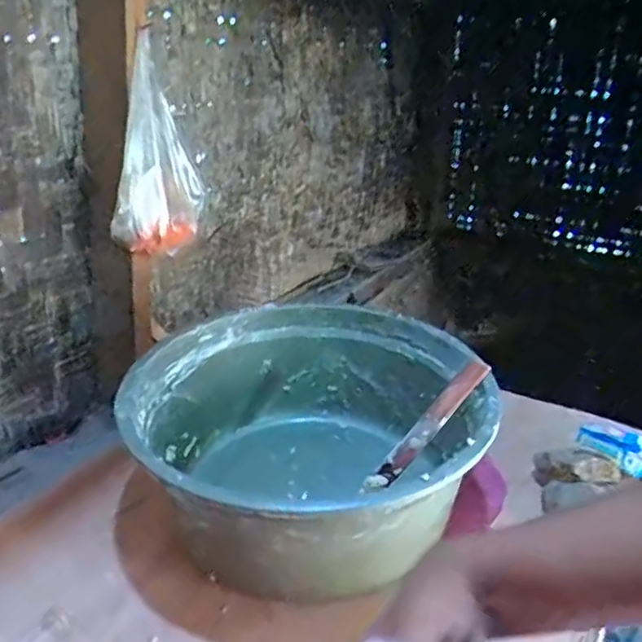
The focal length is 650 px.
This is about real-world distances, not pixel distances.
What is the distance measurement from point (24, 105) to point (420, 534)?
0.770 meters

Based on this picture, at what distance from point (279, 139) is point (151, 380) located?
807 millimetres

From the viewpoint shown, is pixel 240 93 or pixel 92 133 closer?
pixel 92 133

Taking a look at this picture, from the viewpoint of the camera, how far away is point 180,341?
0.849 m

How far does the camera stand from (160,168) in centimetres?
96.8

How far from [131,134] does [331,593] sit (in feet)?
2.206

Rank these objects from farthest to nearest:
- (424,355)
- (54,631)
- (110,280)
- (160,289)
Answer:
(160,289), (110,280), (424,355), (54,631)

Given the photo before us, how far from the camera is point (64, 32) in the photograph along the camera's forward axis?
931mm

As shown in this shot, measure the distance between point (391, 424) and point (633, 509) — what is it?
54.1 cm

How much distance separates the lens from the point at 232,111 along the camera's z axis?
1.287 metres

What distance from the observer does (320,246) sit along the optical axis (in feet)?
5.750

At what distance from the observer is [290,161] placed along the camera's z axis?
149.2 centimetres

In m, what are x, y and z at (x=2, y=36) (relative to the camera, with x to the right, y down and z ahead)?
(-0.417, -0.372, 0.851)

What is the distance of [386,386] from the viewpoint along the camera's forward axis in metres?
0.918

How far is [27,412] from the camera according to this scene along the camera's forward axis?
103.3 centimetres

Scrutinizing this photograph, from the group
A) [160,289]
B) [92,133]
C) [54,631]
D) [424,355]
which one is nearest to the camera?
[54,631]

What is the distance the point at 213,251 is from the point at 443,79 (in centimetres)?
93.6

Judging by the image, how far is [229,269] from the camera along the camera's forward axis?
4.567 feet

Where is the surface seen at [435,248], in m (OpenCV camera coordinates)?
(0.413, -0.260, 2.353)

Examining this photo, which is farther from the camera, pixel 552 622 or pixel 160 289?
pixel 160 289

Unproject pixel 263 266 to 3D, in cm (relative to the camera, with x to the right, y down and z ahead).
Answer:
(-13.1, -12.6, 149.2)

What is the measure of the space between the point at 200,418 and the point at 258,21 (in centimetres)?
85.5

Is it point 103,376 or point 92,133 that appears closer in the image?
point 92,133
